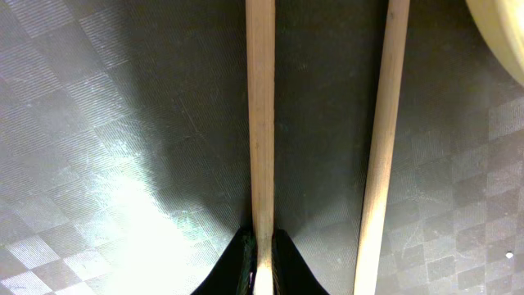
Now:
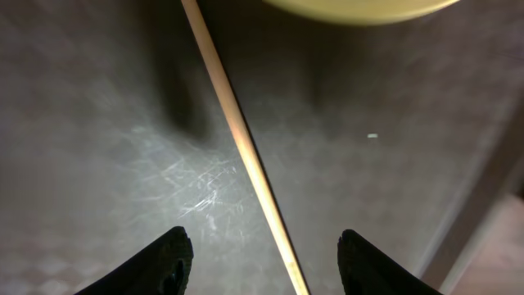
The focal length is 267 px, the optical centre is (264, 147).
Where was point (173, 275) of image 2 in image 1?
on the gripper
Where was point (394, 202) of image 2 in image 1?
out of view
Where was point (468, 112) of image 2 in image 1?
out of view
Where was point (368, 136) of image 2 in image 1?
[504, 253]
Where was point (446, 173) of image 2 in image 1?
out of view
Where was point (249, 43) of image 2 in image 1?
[429, 123]
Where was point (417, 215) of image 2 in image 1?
out of view
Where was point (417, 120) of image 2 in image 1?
out of view
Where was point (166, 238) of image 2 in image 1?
on the gripper
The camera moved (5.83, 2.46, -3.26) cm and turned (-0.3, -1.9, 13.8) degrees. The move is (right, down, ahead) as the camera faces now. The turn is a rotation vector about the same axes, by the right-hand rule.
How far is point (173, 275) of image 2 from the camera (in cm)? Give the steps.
In image 1: it moves with the camera, so can't triangulate
Estimated depth: about 8.4 cm
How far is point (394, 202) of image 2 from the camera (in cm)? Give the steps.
In image 1: out of view, so can't triangulate
Estimated depth: about 16.3 cm
